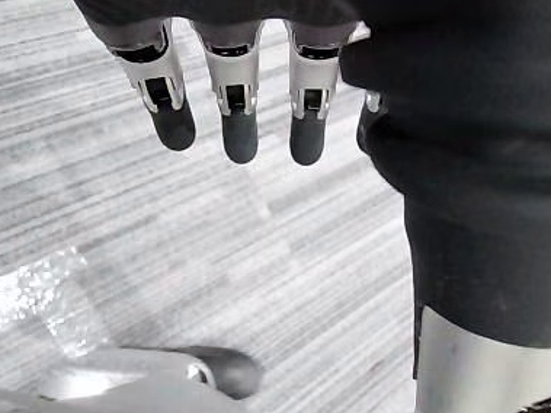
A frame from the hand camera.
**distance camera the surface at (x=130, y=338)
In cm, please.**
That's 53 centimeters.

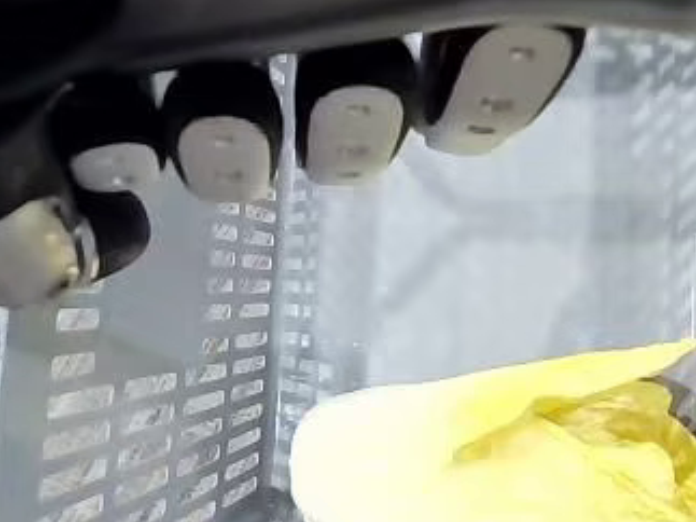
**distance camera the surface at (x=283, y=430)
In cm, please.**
That's 37 centimeters.

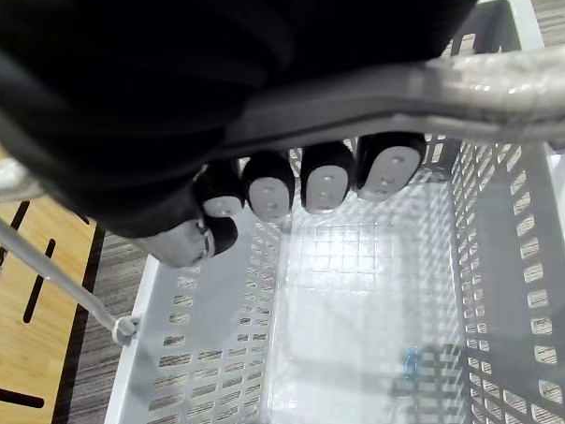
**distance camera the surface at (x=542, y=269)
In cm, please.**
That's 16 centimeters.

